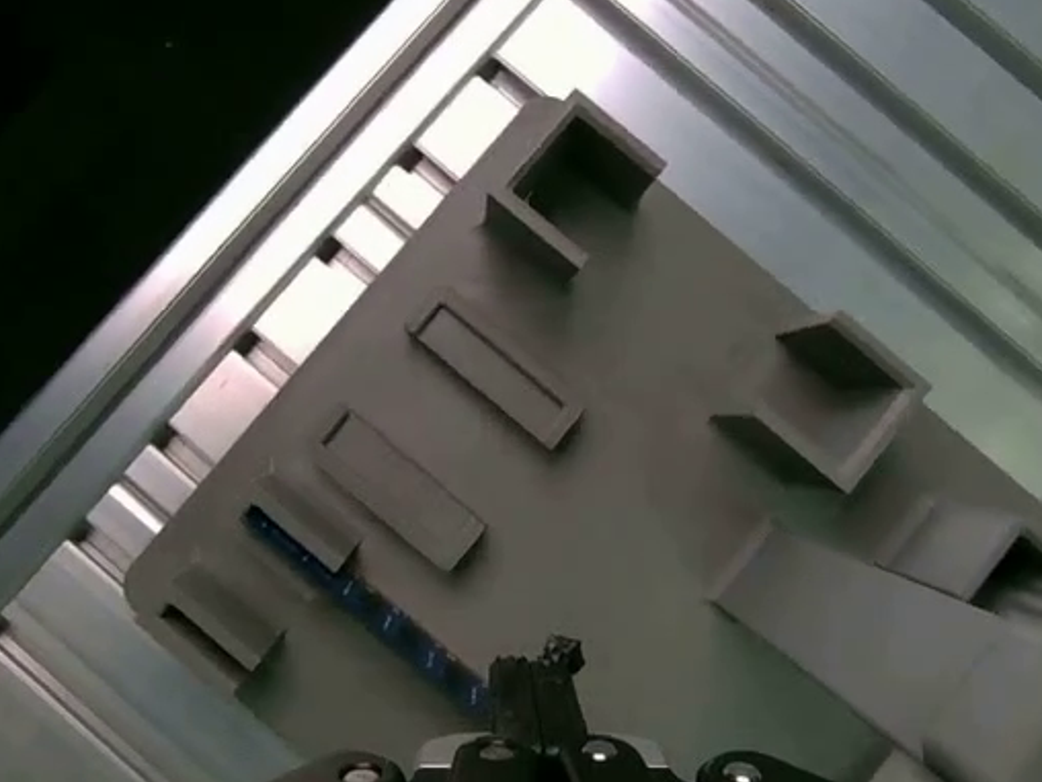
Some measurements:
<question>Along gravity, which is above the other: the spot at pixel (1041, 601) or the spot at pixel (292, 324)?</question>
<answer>spot at pixel (1041, 601)</answer>
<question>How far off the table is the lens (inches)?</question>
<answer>10.2</answer>
